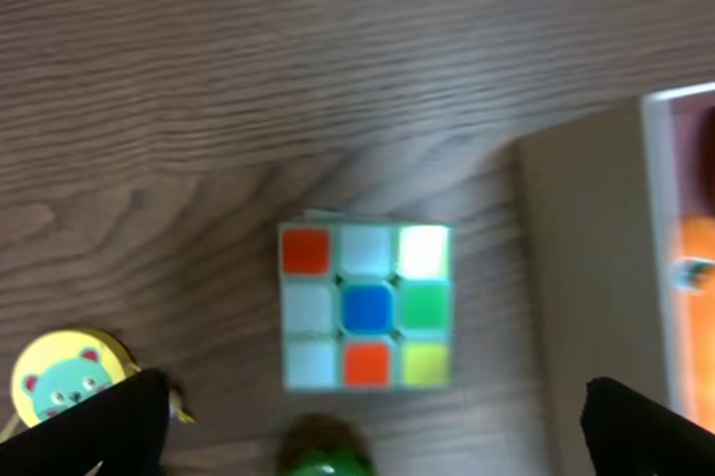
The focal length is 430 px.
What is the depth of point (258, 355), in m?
0.20
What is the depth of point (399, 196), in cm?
19.3
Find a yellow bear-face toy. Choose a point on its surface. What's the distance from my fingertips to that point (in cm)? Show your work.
Where the fingertips would meet: pixel (375, 391), depth ≈ 9.5 cm
Yellow bear-face toy: pixel (64, 374), depth ≈ 18.5 cm
Ahead = object depth - fingertip depth = 18.5 - 9.5 = 9.0 cm
Right of the fingertips ≈ -13.7 cm
Down from the fingertips ≈ 2.5 cm
Total distance = √(ahead² + right² + down²) = √(9.0² + (-13.7)² + 2.5²) = 16.6 cm
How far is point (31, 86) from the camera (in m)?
0.18
